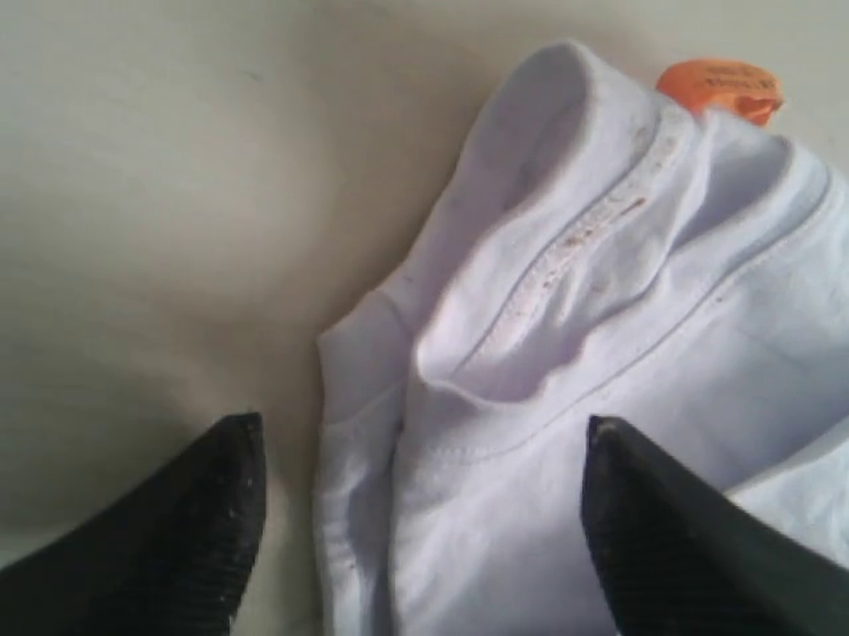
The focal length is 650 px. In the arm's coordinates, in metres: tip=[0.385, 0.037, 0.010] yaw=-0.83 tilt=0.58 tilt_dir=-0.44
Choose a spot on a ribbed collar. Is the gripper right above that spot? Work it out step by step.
Ribbed collar: pixel (584, 225)
Going straight down, the gripper lands at: (381, 428)
Error right in the image ≈ 0.038 m
Error up in the image ≈ 0.042 m
Image right, in the arm's axes = (cos(yaw), sin(yaw)) = (cos(-0.83), sin(-0.83)) = (0.675, -0.738)
Image up, in the arm's axes = (-sin(yaw), cos(yaw)) = (0.738, 0.675)
Move = error right × image right + error up × image up = 0.038 × (0.675, -0.738) + 0.042 × (0.738, 0.675) = (0.057, 0.000) m
Goal = tip + move = (0.385, 0.037) + (0.057, 0.000) = (0.442, 0.037) m
Distance to move = √(0.057² + 0.000²) = 0.057 m
Lined up (within 0.02 m)? 0.057 ≥ 0.02, so no
